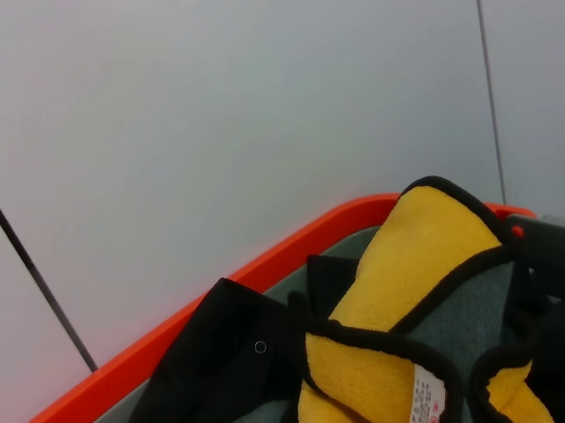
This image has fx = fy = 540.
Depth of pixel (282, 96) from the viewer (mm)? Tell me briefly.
The z-distance from the camera to pixel (282, 96) is 367mm.
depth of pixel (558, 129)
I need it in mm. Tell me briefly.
The distance between the lens and pixel (558, 129) is 588mm.
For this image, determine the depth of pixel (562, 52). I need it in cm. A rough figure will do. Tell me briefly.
Pixel (562, 52) appears at a camera distance of 56cm.
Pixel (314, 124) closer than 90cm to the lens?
yep
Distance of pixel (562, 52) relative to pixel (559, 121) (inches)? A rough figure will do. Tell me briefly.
The direct distance between pixel (559, 121) and pixel (562, 52) works out to 3in.
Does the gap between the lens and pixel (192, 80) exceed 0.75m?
nope
